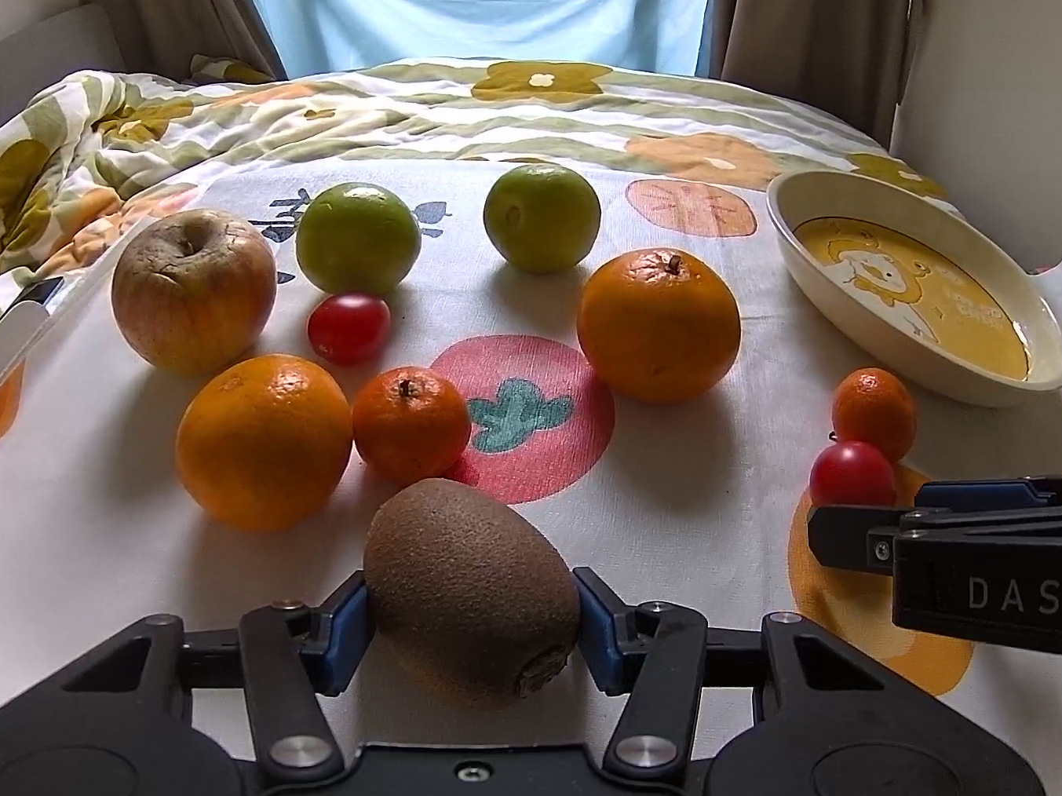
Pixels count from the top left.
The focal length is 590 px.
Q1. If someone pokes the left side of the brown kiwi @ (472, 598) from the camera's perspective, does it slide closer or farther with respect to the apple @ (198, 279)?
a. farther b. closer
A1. a

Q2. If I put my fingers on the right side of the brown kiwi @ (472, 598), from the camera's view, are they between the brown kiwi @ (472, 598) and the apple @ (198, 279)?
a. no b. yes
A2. a

